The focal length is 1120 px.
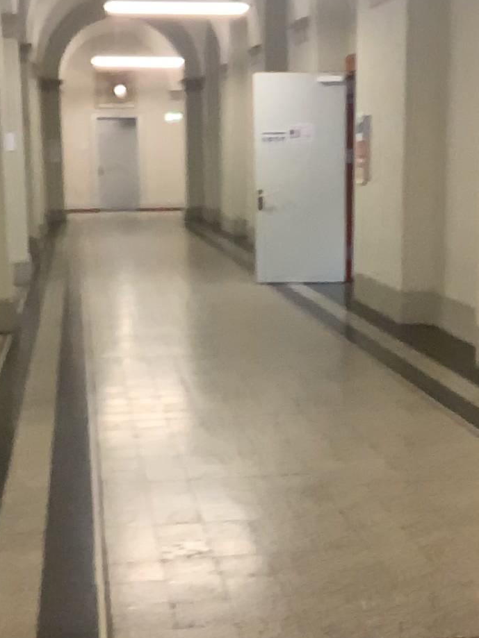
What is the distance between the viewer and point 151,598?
12.4ft

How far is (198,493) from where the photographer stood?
4791 mm

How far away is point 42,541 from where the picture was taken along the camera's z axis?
4.31 m

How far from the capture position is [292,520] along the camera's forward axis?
451 centimetres

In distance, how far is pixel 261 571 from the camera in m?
3.99
